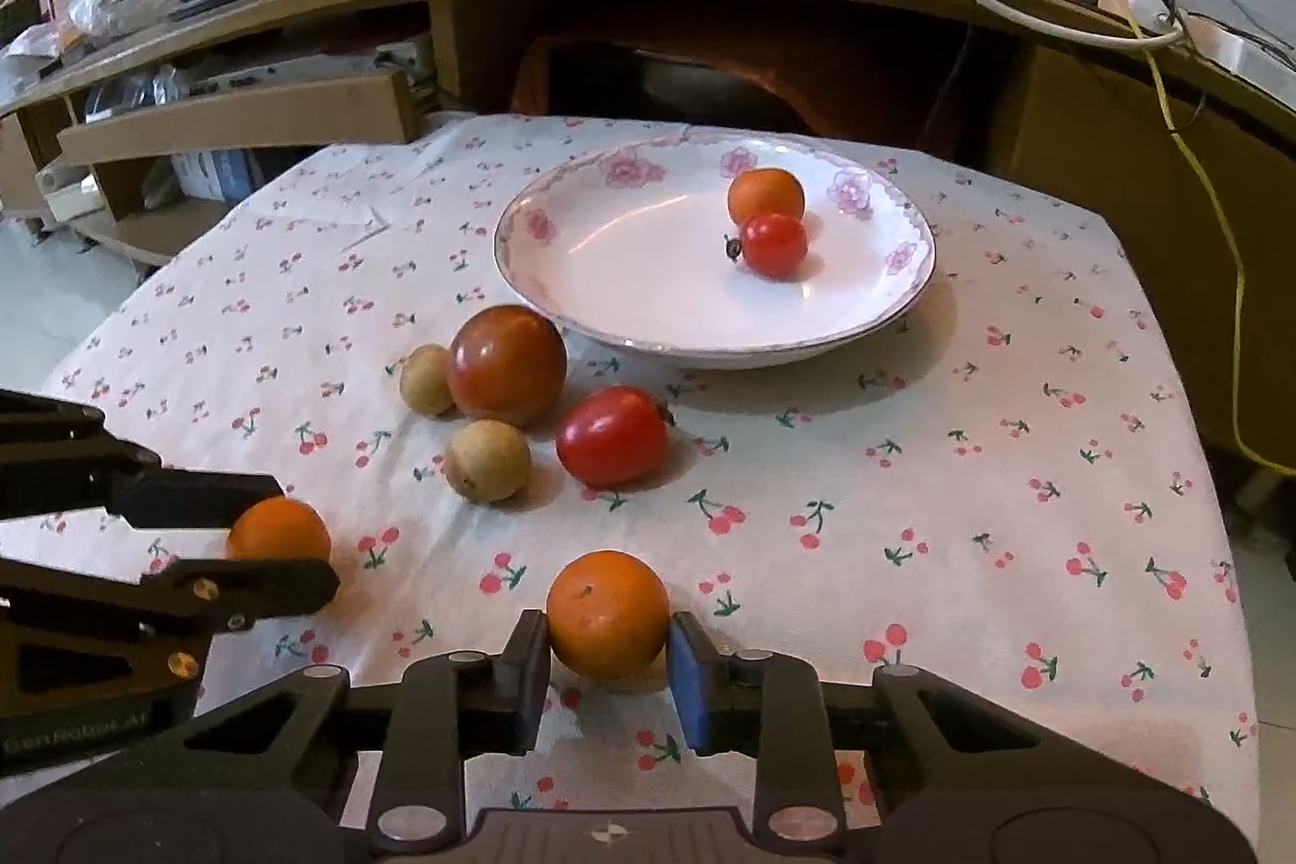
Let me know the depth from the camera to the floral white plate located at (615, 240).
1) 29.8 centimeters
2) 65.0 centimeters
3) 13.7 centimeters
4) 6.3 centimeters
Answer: 1
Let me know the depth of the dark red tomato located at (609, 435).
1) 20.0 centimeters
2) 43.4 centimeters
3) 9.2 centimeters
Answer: 1
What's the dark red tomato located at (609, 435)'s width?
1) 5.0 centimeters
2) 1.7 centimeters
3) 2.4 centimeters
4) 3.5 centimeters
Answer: 4
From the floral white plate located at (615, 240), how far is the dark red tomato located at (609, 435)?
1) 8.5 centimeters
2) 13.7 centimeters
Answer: 2
